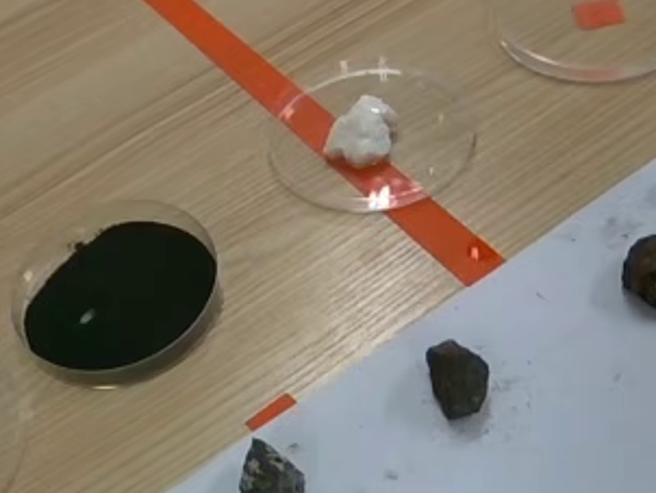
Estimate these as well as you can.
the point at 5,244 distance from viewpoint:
14.8 in
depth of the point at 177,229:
14.5 in
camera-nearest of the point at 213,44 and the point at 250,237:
the point at 250,237
